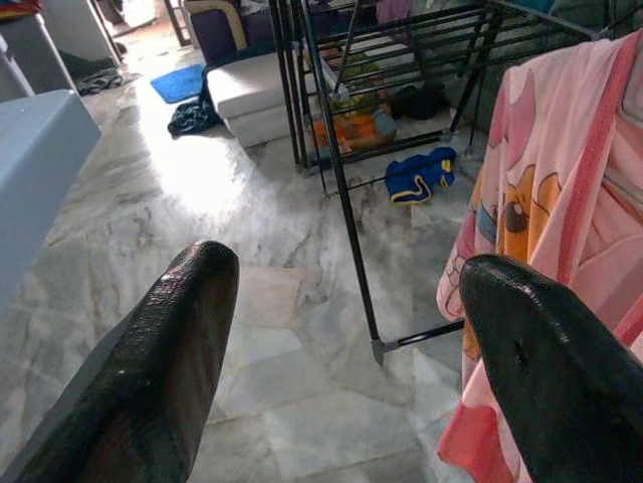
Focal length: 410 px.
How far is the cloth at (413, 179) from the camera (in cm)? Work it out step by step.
Actual size ≈ 21.1 cm
Edge pixels: (387, 188), (451, 168)
Size in the image = √((451 - 387)² + (188 - 168)²) = 67 px
Depth = focal length × actual size / size in the image = 410 × 21.1 / 67 = 129.1 cm
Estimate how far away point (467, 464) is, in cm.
50.1
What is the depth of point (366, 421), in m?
0.809
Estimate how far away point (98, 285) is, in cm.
118.1
